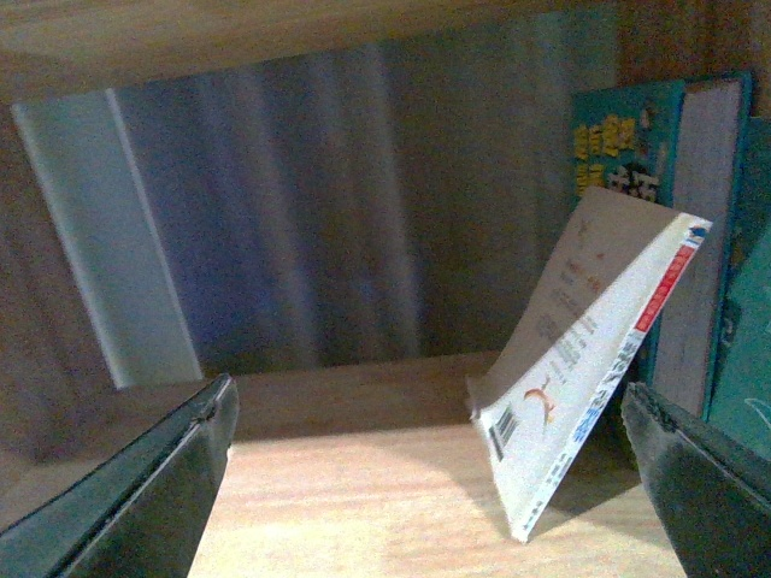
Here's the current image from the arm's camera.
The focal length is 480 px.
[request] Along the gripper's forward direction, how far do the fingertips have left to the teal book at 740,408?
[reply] around 12.9cm
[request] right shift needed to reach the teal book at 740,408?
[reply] yes
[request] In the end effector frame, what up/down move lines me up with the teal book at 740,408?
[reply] 12.7cm down
